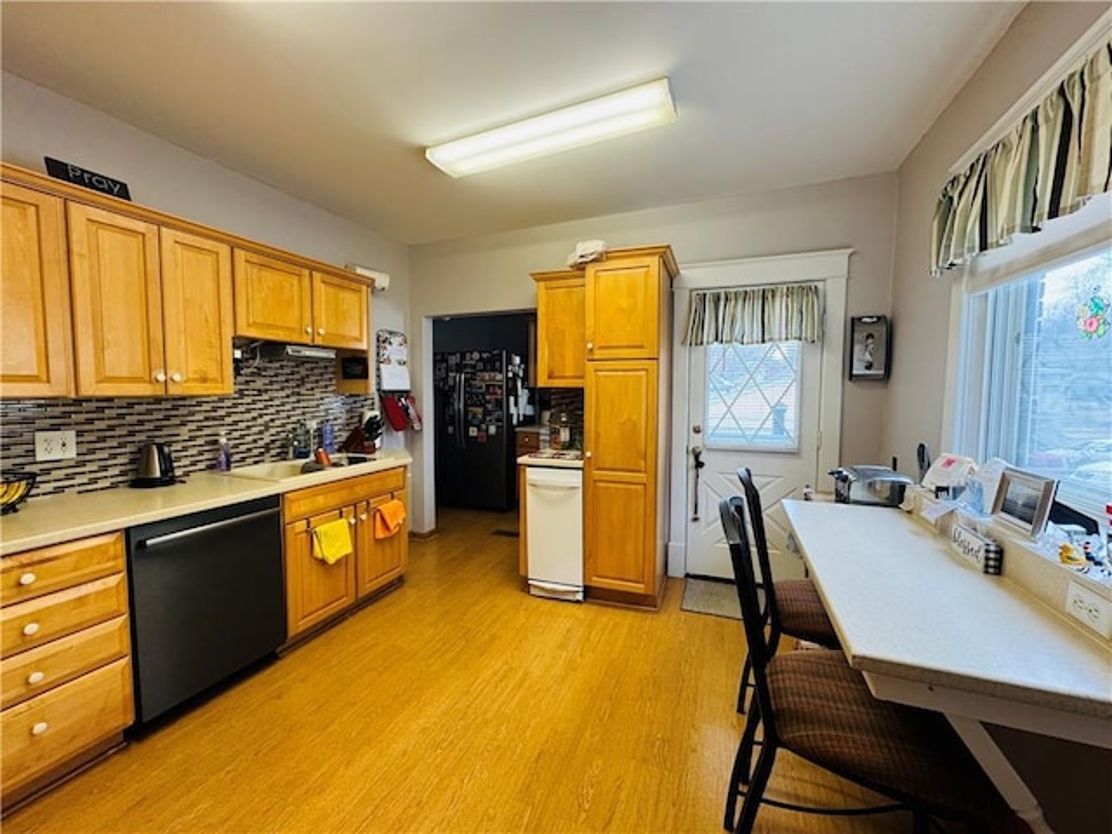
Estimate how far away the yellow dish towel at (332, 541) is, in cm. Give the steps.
Edge pixels: (332, 520), (331, 565)
Actual span ≈ 24.6 cm
Span in pixels = √((332 − 331)² + (565 − 520)²) = 45 px
Focal length ≈ 450 px
Distance from the camera = focal length × actual span ÷ span in pixels = 450 × 24.6 ÷ 45 = 246.0 cm
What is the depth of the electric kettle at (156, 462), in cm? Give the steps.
Edge pixels: (131, 480), (177, 480)
Actual span ≈ 22.0 cm
Span in pixels = 177 − 131 = 46 px
Distance from the camera = focal length × actual span ÷ span in pixels = 450 × 22.0 ÷ 46 = 215.2 cm
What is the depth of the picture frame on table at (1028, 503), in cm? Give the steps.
Edge pixels: (1042, 475), (1023, 536)
Actual span ≈ 19.2 cm
Span in pixels = √((1042 − 1023)² + (536 − 475)²) = 64 px
Distance from the camera = focal length × actual span ÷ span in pixels = 450 × 19.2 ÷ 64 = 135.0 cm
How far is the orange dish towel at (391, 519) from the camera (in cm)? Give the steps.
Edge pixels: (389, 499), (389, 537)
Actual span ≈ 24.0 cm
Span in pixels = 537 − 499 = 38 px
Distance from the camera = focal length × actual span ÷ span in pixels = 450 × 24.0 ÷ 38 = 284.2 cm
